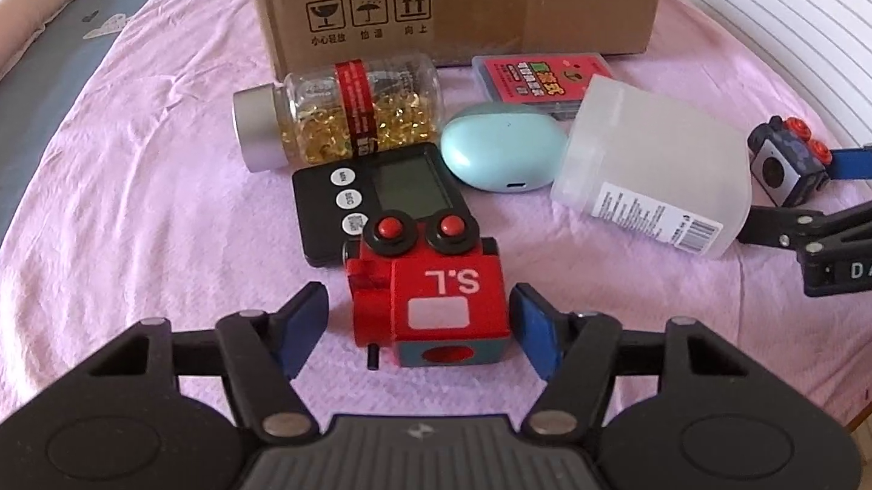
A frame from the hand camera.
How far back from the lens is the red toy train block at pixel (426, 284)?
139 millimeters
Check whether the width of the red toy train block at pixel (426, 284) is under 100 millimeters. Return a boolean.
True
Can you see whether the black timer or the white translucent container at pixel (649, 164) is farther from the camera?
The black timer
